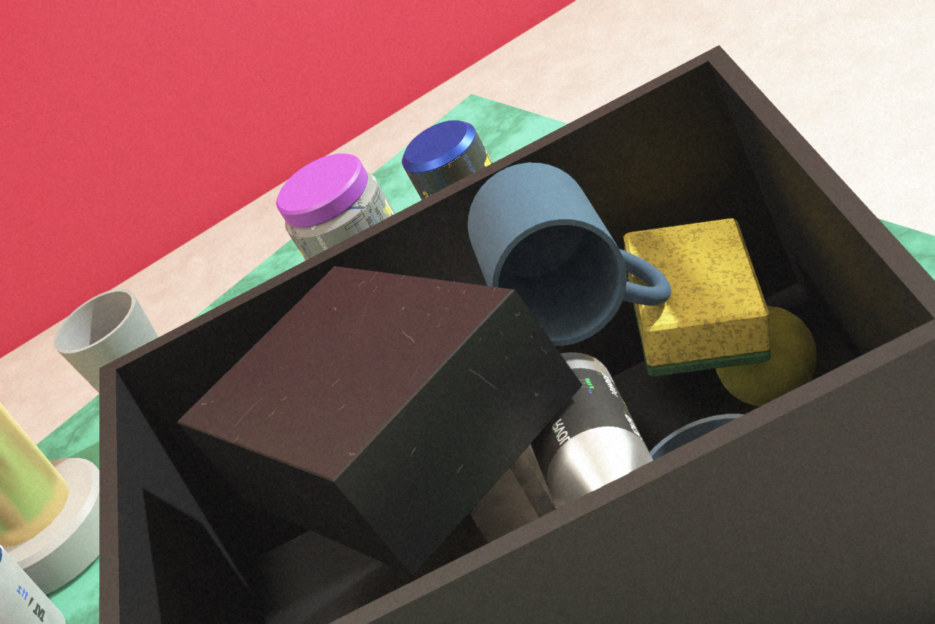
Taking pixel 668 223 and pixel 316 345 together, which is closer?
pixel 316 345

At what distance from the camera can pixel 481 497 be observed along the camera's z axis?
2.353 feet

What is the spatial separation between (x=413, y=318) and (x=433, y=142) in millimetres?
274

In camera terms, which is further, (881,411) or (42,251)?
(42,251)

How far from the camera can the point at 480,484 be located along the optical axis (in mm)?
716

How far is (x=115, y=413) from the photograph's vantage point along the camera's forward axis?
847 mm

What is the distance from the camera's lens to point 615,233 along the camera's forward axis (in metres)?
0.904

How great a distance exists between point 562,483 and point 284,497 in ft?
0.477

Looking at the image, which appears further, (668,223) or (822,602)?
(668,223)

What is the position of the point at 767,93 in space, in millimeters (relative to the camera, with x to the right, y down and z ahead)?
(556, -406, 2859)

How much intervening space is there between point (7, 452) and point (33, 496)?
37mm

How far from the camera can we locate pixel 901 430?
63.8 cm

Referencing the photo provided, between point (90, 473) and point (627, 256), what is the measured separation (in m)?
0.442

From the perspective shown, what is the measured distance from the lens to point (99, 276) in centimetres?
338.8

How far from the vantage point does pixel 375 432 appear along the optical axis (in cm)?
68.5

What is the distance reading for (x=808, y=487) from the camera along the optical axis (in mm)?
644

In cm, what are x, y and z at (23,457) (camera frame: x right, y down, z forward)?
(-29.6, 9.7, 102.9)
